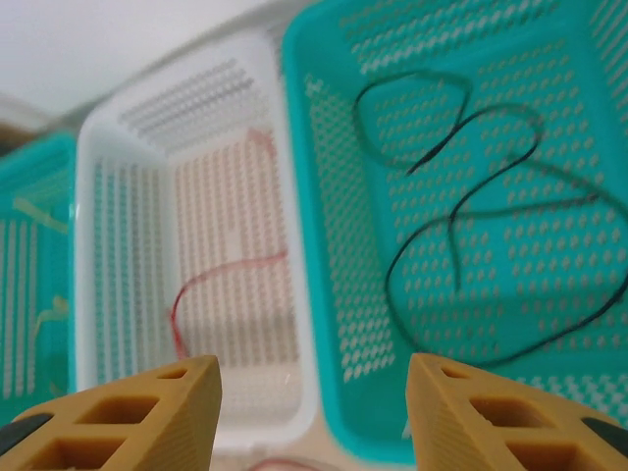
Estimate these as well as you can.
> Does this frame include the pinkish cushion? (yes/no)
no
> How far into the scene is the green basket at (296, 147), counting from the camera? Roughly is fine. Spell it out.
three hundred six millimetres
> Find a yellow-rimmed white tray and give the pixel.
no yellow-rimmed white tray visible
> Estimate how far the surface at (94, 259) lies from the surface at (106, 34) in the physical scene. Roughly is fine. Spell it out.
two hundred forty-nine millimetres
